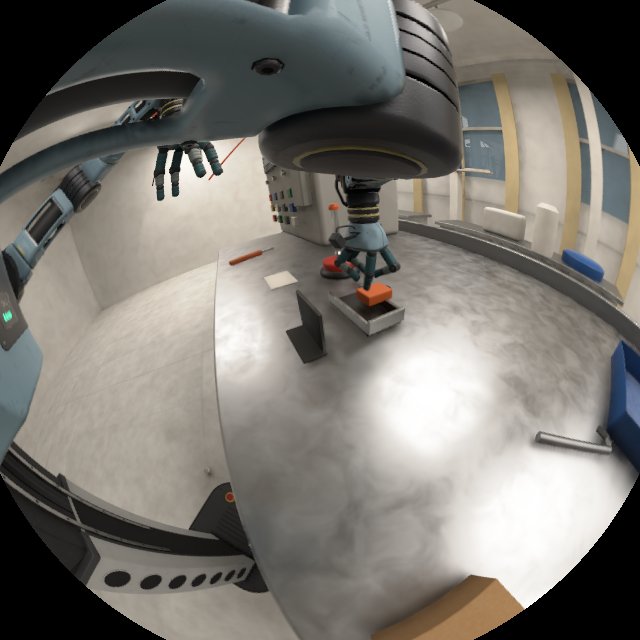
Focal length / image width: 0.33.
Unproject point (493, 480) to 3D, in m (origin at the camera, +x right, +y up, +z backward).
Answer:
(0.230, -0.213, -0.158)

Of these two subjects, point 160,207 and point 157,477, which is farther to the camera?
point 160,207

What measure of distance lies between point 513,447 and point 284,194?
1.491 metres

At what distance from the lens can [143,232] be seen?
3.605 meters

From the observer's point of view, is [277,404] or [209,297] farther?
[209,297]

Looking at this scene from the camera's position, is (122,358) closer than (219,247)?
Yes

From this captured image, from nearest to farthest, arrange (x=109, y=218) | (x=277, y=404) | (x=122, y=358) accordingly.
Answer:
(x=277, y=404) → (x=122, y=358) → (x=109, y=218)

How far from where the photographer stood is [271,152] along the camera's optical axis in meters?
0.063

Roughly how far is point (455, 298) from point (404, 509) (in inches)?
21.57

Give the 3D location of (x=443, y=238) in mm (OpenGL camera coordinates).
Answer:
(703, 464, -1017)

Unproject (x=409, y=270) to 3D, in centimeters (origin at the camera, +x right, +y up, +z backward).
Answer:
(32.8, 18.2, -72.4)

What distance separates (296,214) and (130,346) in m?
2.764

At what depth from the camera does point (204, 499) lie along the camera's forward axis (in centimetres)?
74.7

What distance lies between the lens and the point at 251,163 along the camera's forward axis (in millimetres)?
3996

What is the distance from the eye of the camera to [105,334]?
252.9cm

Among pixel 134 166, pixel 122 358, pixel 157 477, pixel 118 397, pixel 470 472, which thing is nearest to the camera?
pixel 470 472

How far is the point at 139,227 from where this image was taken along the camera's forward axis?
137.56 inches

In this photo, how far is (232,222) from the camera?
179.33 inches

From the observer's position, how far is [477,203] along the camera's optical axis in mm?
2902

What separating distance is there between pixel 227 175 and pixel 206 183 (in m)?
0.533

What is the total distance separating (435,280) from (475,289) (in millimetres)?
144

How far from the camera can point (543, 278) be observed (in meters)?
0.541

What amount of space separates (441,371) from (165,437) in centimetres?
166.7
